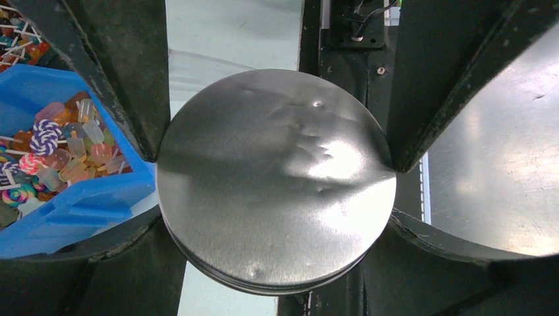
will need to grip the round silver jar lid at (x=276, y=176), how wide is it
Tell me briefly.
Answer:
The estimated width of the round silver jar lid at (x=276, y=176) is 7.7 centimeters.
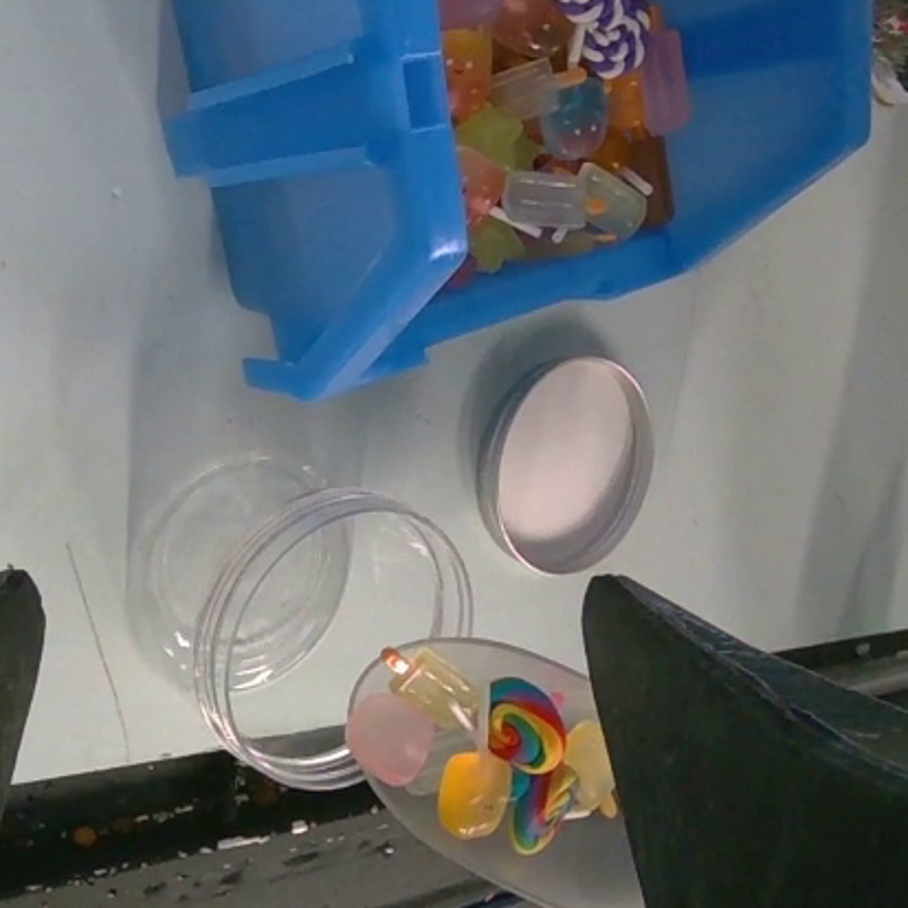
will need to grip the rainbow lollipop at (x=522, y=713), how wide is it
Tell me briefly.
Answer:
The estimated width of the rainbow lollipop at (x=522, y=713) is 1.9 centimeters.
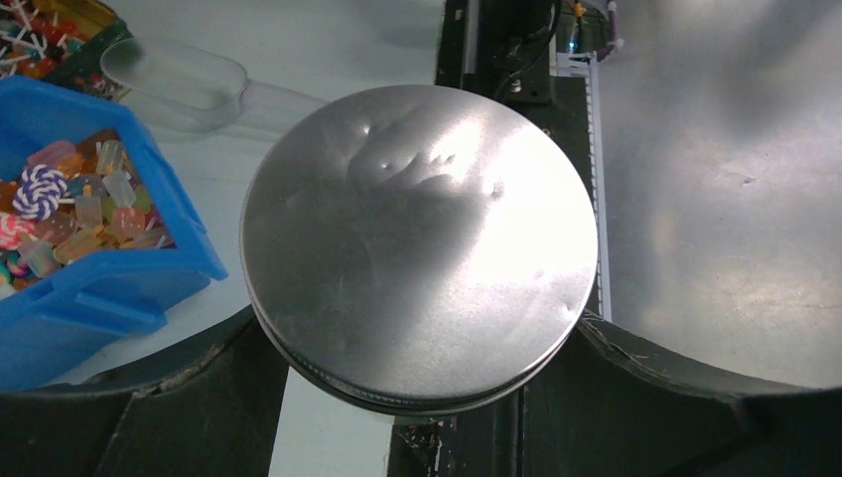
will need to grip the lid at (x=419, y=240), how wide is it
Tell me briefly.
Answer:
The estimated width of the lid at (x=419, y=240) is 7.7 centimeters.
